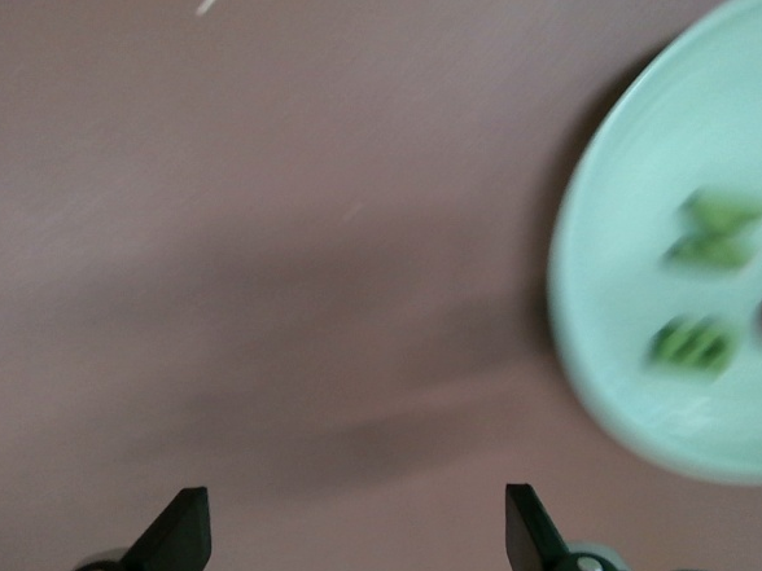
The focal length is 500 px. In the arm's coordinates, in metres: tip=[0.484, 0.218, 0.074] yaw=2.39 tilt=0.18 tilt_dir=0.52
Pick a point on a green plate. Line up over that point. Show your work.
Green plate: at (712, 115)
Going straight down, the gripper lands at: (374, 388)
Gap right in the picture ≈ 0.138 m
Gap up in the picture ≈ 0.121 m
Picture right, in the arm's axes = (cos(yaw), sin(yaw)) = (cos(2.39), sin(2.39)) = (-0.731, 0.683)
Picture up, in the arm's axes = (-sin(yaw), cos(yaw)) = (-0.683, -0.731)
Move = gap right × picture right + gap up × picture up = 0.138 × (-0.731, 0.683) + 0.121 × (-0.683, -0.731) = (-0.184, 0.006) m
Target = tip + move = (0.484, 0.218) + (-0.184, 0.006) = (0.300, 0.224) m
Distance to move = √((-0.184)² + 0.006²) = 0.184 m
Lined up already (within 0.02 m)? 0.184 ≥ 0.02, so no
